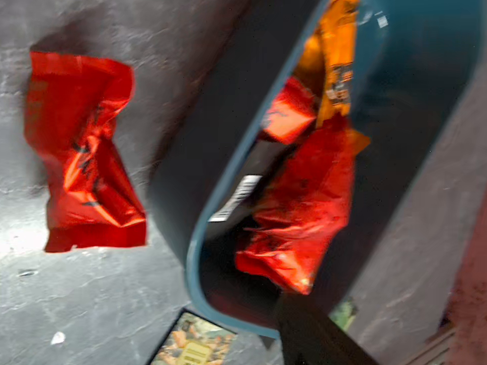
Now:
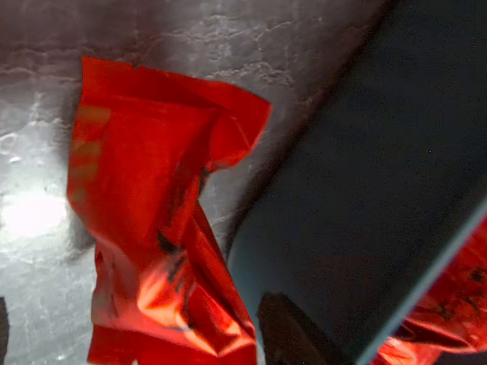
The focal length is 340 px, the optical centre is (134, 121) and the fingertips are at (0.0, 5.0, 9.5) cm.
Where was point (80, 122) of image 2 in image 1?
[31, 90]
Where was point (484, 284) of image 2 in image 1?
[306, 188]
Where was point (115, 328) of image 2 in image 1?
[61, 226]
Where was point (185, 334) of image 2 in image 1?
[95, 207]
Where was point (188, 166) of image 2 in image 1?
[91, 106]
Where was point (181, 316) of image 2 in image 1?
[91, 195]
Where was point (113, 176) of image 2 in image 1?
[50, 119]
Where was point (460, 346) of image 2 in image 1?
[289, 226]
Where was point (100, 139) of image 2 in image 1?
[42, 98]
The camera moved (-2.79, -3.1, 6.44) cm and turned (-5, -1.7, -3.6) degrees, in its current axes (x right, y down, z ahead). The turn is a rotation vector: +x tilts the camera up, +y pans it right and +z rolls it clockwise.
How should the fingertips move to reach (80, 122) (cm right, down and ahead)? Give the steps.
In image 1: (31, 90)
Lens distortion: small
Without the rotation = (31, 90) rotated by (5, 1.7, 3.6) degrees = (44, 54)
Shift in y = 54 - 122 = -68 px
Pixels from centre = 54 - 121 = -67 px
Depth = (focal length · move down - pixels from centre · move ahead) / shift = (340 · (-3.1) - (-67) · 6.44) / (-68) = (-1054 - (-431.48)) / (-68) = -622.52 / (-68) = 9.2 cm
Right of the camera = (x - centre x) · depth / focal length = (80 - 134) · 9.2 / 340 = -1.5 cm
Down from the camera = (y - centre y) · depth / focal length = (122 - 121) · 9.2 / 340 = 0.0 cm
Offset = (right, down, depth) - fingertips = (-1.5, 0.0, 9.2) - (0.0, 5.0, 9.5) = (-1.5, -5.0, -0.3) cm
Between the fingers? no
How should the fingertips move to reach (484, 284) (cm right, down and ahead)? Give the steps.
In image 1: (306, 188)
Lens distortion: small
Without the rotation = (306, 188) rotated by (5, 1.7, 3.6) degrees = (313, 169)
Shift in x = 313 - 484 = -171 px
Pixels from centre = 313 - 134 = 179 px
Depth = (focal length · move right - pixels from centre · move ahead) / shift = (340 · (-2.79) - 179 · 6.44) / (-171) = (-948.6 - 1152.76) / (-171) = -2101.36 / (-171) = 12.3 cm
Right of the camera ≈ 12.7 cm
Down from the camera ≈ 5.6 cm
Offset = (right, down, depth) - fingertips = (12.7, 5.6, 12.3) - (0.0, 5.0, 9.5) = (12.7, 0.6, 2.8) cm
Between the fingers? no
